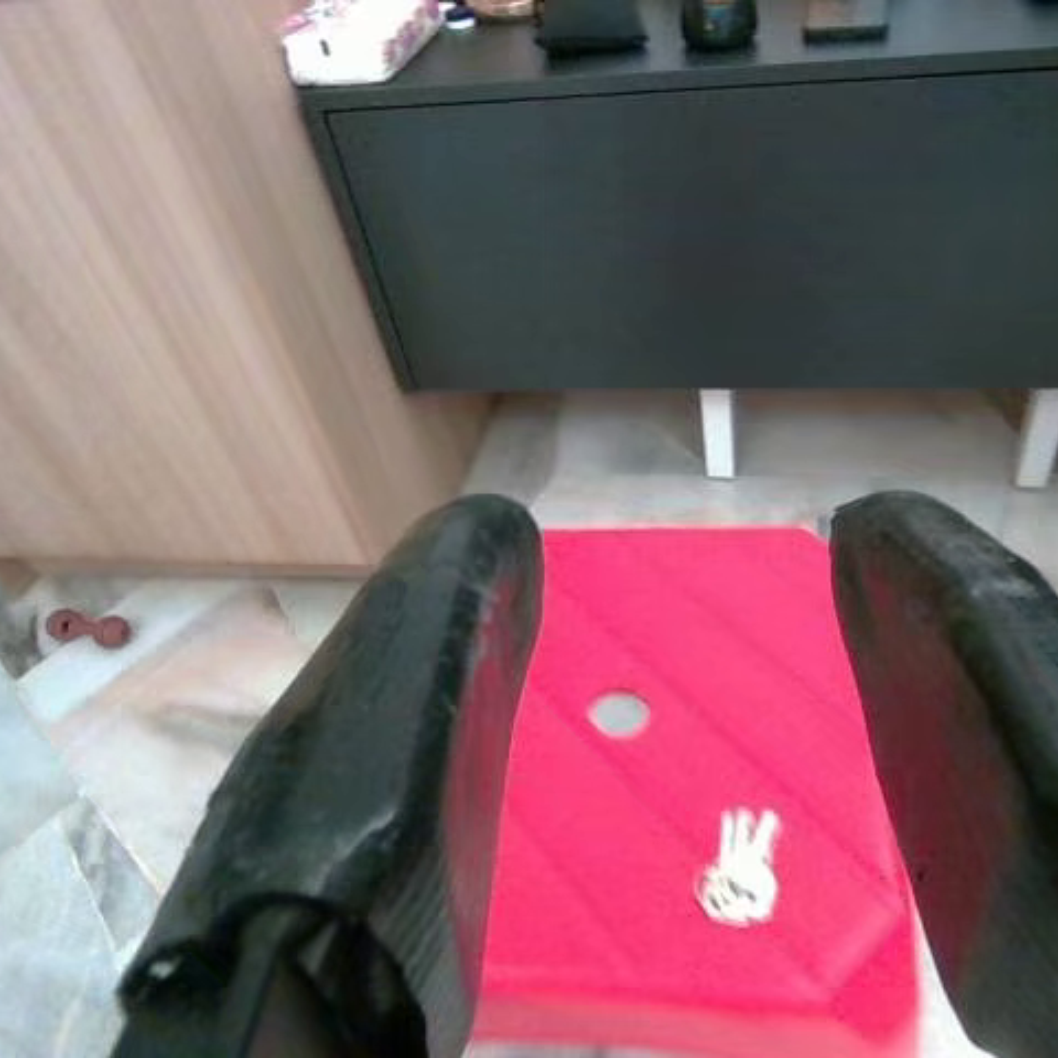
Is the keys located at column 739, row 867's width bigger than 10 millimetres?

Yes

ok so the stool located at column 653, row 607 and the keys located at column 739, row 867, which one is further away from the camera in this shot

stool

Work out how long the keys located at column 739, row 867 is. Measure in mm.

50

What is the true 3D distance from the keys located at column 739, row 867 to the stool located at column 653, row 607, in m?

0.157

